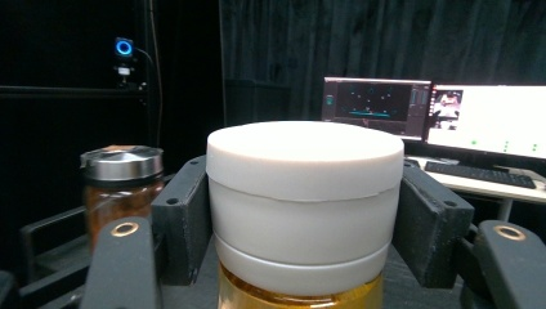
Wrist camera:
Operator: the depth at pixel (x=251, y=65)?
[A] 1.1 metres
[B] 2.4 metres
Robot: B
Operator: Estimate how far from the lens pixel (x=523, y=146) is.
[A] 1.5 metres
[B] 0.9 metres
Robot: A
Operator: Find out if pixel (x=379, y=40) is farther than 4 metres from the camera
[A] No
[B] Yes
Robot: A
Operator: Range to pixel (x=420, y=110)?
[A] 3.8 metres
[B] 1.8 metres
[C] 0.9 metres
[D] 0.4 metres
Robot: B
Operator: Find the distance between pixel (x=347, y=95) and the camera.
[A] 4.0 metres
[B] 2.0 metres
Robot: B
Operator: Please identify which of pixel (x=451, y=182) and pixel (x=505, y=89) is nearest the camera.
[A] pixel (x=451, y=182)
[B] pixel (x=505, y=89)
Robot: A
